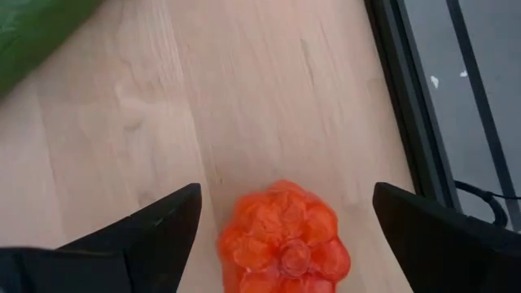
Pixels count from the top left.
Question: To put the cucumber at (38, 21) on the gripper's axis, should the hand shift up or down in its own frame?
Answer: up

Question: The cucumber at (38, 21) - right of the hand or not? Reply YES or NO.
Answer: NO

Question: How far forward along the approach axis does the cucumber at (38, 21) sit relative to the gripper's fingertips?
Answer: 7.0 cm

